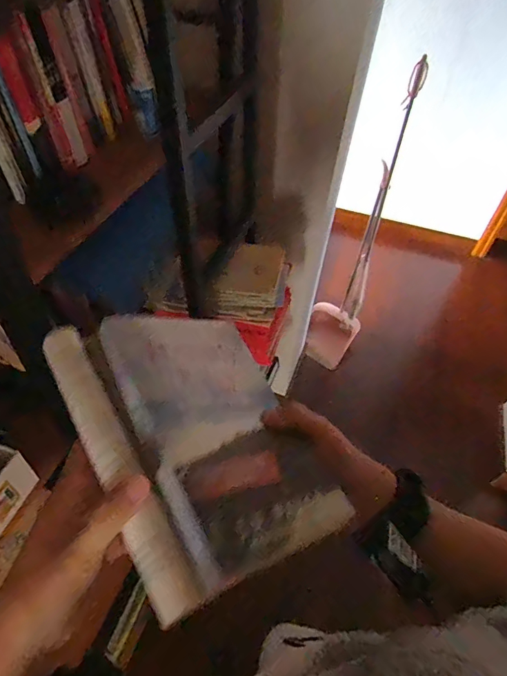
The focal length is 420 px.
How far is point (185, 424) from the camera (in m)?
0.273
